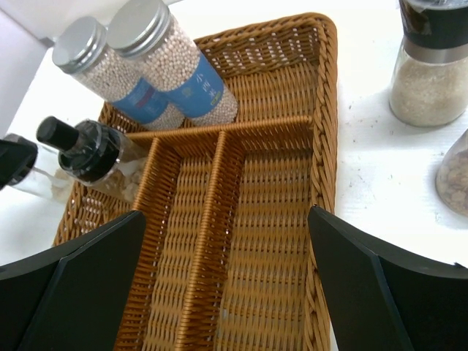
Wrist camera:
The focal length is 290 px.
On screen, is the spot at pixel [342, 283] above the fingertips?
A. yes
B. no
B
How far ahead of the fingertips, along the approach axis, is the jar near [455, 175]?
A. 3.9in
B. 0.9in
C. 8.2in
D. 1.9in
D
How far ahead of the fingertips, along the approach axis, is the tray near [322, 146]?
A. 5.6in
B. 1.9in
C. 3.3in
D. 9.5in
C
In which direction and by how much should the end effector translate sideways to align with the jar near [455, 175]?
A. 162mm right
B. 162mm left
A
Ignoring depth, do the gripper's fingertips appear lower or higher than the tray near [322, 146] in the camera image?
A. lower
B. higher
A
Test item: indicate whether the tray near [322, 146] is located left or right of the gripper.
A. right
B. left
A
